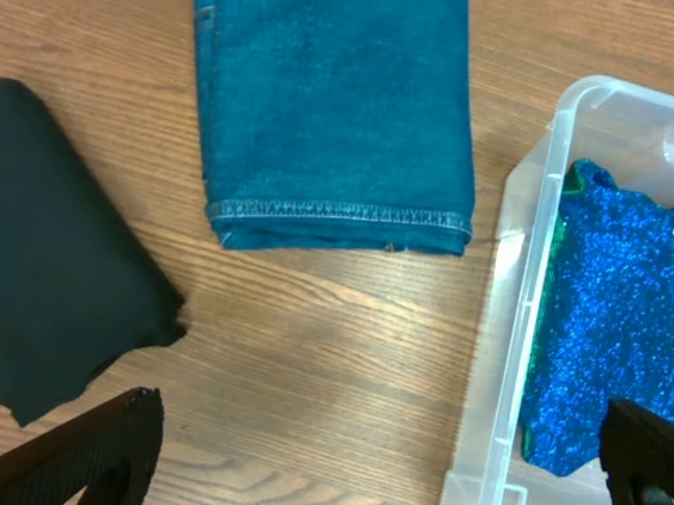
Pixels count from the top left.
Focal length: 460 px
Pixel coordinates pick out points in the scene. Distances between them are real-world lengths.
The distance separating pixel [226, 347] and pixel [176, 335] is roughly 40 mm.
The image puts pixel [164, 70] at a depth of 413 mm.
The camera is separated from pixel [176, 335] by 373 mm.
Measured from the camera, pixel [45, 267] is 350 mm away.
Along the camera's viewing axis, pixel [222, 389] is 384 mm out.
The range from the camera to pixel [101, 89] is 411 mm.
The depth at pixel [226, 347] is 387 mm.
